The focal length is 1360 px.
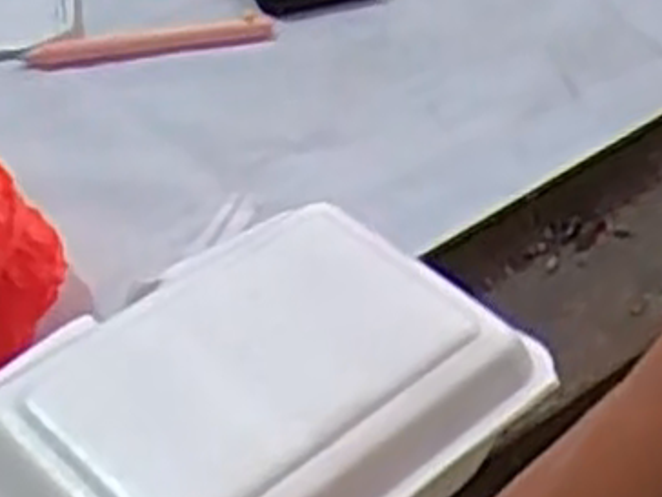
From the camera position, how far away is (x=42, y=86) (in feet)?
2.293

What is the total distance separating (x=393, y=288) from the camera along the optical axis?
483 millimetres

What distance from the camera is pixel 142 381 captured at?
44.1cm

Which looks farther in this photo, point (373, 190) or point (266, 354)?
point (373, 190)

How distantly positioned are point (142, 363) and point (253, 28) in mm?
340

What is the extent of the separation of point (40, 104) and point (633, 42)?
32.5 centimetres

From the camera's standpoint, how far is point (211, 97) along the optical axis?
719mm

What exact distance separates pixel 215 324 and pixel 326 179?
0.217 m

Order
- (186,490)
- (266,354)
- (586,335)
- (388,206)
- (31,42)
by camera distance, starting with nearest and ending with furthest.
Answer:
1. (186,490)
2. (266,354)
3. (586,335)
4. (388,206)
5. (31,42)

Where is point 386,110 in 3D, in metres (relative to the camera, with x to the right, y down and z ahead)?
(0.029, -0.072, 0.711)

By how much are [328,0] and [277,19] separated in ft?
0.105

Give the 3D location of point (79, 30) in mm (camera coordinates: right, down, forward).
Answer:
(-137, -119, 735)

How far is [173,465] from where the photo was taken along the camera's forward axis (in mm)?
416

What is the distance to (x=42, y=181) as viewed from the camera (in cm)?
63.5

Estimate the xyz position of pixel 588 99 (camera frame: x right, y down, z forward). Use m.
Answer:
(0.137, -0.079, 0.730)

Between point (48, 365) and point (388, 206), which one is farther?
point (388, 206)

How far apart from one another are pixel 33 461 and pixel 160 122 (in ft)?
0.984

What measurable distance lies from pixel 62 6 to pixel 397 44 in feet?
0.613

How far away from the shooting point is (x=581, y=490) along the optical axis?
290 millimetres

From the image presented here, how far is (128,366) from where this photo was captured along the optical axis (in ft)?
1.461

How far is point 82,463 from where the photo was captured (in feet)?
1.373

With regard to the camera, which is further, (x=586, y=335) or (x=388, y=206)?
(x=388, y=206)

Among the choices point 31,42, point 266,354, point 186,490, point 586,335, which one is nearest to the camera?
point 186,490
